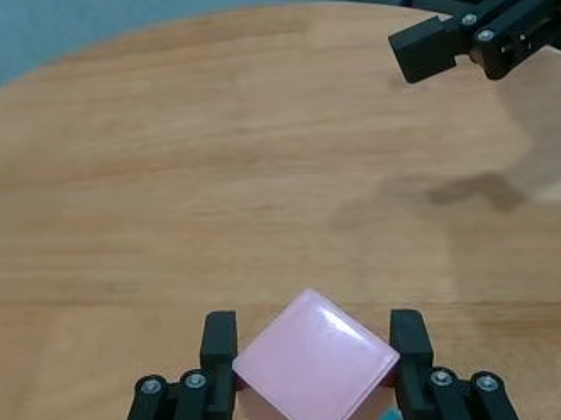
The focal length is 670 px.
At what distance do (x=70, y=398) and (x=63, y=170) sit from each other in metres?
0.15

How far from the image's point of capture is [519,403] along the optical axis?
0.26m

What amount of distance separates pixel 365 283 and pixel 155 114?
18.5 centimetres

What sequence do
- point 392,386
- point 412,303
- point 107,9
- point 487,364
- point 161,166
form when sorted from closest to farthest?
point 392,386 < point 487,364 < point 412,303 < point 161,166 < point 107,9

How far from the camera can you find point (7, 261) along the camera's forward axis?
1.207ft

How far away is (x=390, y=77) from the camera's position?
378 millimetres

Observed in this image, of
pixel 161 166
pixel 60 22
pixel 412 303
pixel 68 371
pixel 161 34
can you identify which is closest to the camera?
pixel 412 303

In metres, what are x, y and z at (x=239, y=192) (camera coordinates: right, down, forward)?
(-0.022, -0.010, 0.355)

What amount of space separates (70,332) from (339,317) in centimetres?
20.0

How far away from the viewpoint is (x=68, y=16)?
0.62m

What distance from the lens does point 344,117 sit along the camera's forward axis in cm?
36.9

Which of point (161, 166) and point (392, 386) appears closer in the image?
point (392, 386)

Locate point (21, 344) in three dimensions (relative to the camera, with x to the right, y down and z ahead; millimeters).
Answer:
(-128, 66, 332)

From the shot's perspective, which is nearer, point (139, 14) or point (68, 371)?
point (68, 371)

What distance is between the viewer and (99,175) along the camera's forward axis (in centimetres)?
39.2

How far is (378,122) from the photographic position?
1.179 ft

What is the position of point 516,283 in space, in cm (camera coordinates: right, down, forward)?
(9.9, 3.1, 28.5)

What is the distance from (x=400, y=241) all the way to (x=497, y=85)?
0.11m

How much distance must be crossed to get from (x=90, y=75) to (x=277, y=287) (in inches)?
9.12

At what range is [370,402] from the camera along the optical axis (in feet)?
0.53

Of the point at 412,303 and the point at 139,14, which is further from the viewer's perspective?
the point at 139,14

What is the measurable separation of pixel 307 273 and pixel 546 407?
11.4 centimetres

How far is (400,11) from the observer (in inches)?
16.21
